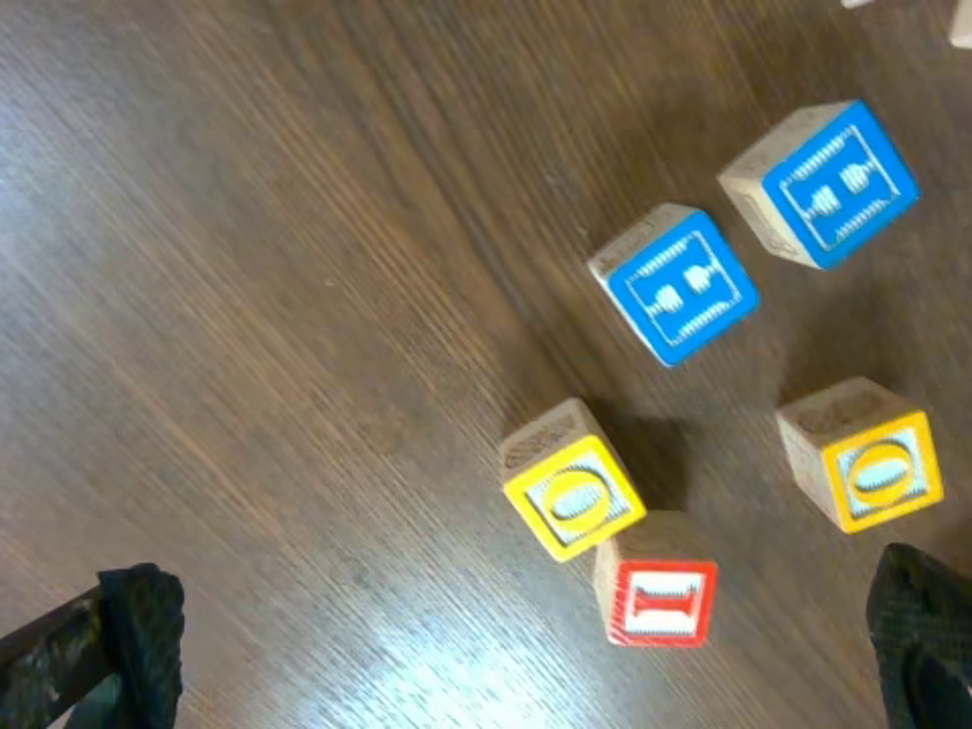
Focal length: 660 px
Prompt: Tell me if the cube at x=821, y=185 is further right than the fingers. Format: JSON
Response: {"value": true}

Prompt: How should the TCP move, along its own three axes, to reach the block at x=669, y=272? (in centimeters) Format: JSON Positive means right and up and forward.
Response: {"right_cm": 4.2, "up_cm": 2.1, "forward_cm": 8.8}

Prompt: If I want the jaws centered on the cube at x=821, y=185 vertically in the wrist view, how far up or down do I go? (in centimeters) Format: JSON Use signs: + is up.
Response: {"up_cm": 4.1}

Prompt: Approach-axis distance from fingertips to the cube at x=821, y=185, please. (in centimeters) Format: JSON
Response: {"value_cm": 9.3}

